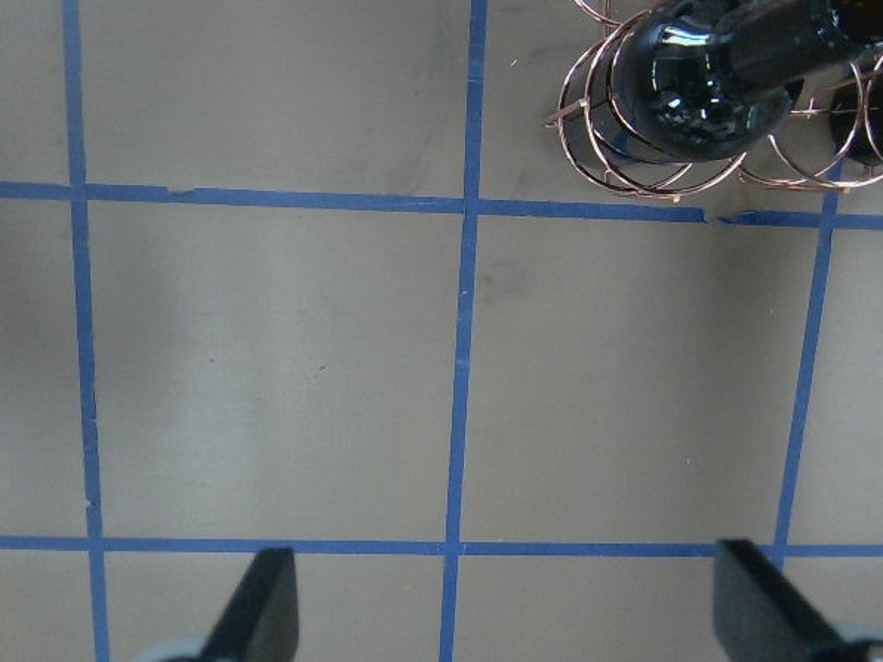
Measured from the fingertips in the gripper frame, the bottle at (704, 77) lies 8.4 centimetres to the right, 13.5 centimetres up and 10.9 centimetres forward.
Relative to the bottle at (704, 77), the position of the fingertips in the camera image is lower.
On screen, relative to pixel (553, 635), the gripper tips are higher.
